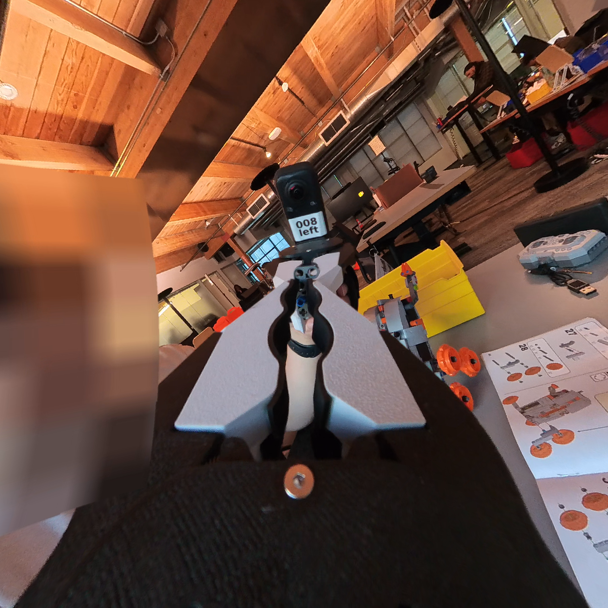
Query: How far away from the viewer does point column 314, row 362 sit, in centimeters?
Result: 41.8 centimeters.
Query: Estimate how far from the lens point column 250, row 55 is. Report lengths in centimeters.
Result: 230.4 centimeters.
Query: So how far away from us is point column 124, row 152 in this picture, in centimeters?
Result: 295.3 centimeters.
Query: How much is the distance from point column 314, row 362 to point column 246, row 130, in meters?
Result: 5.744 meters.
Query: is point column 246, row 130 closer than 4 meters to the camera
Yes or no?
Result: No.
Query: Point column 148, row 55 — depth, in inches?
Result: 95.9 inches.
